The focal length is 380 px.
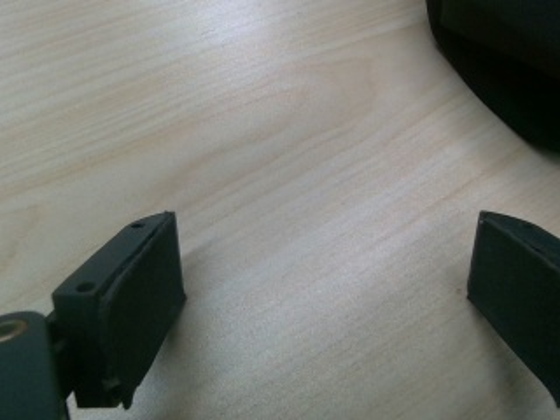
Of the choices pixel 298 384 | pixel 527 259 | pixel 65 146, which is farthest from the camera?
pixel 65 146

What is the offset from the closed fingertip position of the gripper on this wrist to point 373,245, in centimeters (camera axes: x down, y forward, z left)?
(0.5, 0.4, -1.6)

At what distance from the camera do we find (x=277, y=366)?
101 millimetres

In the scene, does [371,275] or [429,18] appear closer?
[371,275]

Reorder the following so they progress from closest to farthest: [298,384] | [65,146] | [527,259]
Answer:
[527,259]
[298,384]
[65,146]

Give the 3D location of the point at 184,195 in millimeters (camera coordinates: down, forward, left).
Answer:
(-5, 124, 31)

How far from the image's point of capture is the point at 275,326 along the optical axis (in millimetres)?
105

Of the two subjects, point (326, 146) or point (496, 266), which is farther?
point (326, 146)

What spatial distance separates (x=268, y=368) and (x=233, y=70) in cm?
11.1

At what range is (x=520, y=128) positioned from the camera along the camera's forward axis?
0.140m

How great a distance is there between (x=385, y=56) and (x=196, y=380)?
142 millimetres

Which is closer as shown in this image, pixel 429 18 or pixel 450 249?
pixel 450 249

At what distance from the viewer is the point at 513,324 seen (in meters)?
0.080

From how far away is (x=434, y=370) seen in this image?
100mm

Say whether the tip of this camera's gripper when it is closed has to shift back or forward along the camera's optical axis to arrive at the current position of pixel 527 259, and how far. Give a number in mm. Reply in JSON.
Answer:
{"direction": "back", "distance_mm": 37}

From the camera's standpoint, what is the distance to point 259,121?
139 millimetres

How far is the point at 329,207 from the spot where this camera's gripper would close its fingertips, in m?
0.012

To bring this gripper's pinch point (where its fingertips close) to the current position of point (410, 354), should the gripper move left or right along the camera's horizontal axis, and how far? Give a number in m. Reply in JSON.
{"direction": "right", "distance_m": 0.023}

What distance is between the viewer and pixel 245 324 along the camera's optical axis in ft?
0.345

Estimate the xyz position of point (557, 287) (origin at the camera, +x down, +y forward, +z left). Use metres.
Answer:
(0.014, 0.068, -0.051)

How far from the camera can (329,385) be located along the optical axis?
9.8cm

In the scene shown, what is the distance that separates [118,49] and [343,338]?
141 millimetres

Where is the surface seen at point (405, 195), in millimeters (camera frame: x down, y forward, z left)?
(-5, 125, -42)

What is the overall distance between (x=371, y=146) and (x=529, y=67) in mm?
73

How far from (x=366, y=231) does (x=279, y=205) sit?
29mm

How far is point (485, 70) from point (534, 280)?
11.0 centimetres

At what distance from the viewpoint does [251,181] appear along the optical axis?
0.127 m
